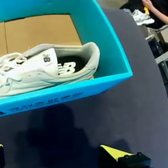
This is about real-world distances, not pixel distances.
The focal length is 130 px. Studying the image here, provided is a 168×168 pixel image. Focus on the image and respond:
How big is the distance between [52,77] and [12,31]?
0.764 ft

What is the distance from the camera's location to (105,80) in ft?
0.682

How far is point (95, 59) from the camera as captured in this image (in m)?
0.236

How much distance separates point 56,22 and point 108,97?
0.882 ft

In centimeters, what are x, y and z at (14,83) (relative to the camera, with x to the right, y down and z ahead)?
(-11.5, -0.4, 20.0)

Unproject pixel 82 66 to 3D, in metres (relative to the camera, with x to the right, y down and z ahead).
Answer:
(-0.003, -0.040, 0.293)

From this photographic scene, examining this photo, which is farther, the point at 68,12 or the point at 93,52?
the point at 68,12

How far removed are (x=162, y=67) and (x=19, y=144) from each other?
1.406 metres

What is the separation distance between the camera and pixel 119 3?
6.363ft

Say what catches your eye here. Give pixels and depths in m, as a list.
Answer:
- white shoe [30, 70]: 0.205 m

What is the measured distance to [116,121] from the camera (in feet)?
1.143

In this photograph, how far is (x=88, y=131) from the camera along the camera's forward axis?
0.315m

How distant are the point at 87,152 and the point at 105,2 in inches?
83.37

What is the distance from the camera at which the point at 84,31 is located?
0.345m

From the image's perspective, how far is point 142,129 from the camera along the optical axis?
0.374m

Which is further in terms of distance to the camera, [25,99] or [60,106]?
[60,106]

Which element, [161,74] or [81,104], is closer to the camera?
[81,104]

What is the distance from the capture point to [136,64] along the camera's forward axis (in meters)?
0.438
